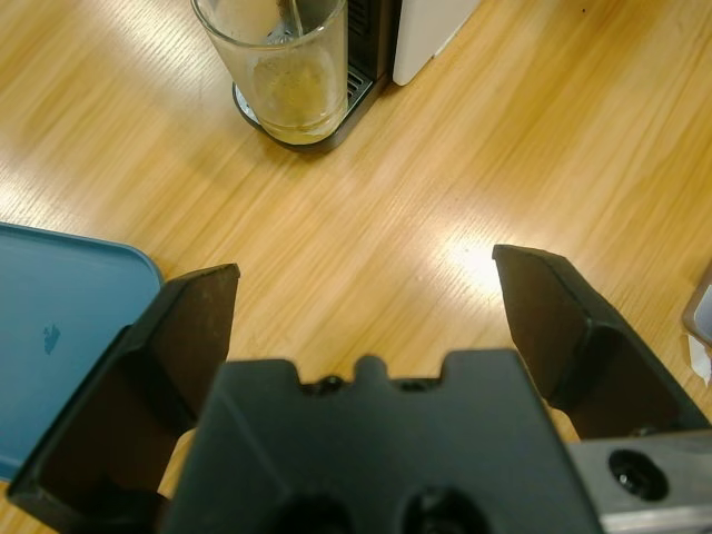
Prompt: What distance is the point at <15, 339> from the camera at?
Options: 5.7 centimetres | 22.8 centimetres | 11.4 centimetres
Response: 22.8 centimetres

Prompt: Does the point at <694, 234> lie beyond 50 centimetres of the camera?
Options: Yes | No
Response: No

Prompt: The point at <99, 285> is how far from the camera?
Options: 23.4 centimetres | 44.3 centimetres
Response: 23.4 centimetres

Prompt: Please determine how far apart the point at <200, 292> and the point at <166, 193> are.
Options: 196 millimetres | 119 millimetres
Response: 196 millimetres

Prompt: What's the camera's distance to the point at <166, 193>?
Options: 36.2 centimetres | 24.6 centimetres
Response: 24.6 centimetres

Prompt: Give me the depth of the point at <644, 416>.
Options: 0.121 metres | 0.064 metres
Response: 0.064 metres

